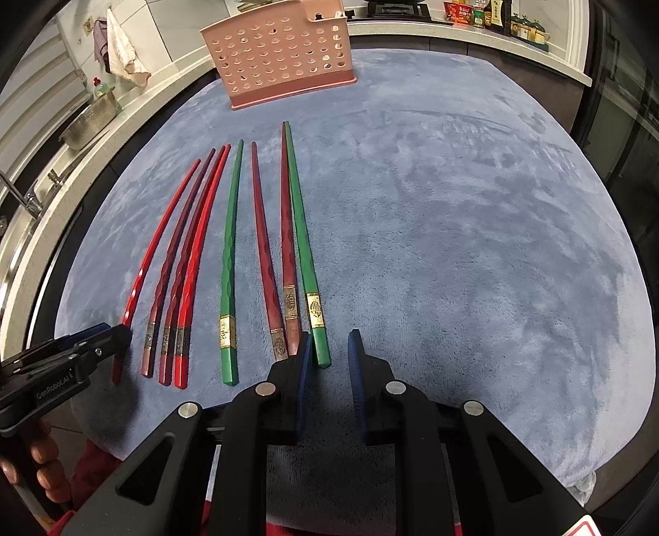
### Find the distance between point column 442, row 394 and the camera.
~10.4 centimetres

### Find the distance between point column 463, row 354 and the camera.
~11.1 centimetres

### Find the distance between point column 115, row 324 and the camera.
~16.0 centimetres

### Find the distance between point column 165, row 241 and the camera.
~18.9 centimetres

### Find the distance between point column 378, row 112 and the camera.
~22.5 centimetres

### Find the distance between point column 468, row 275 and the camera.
~12.9 centimetres

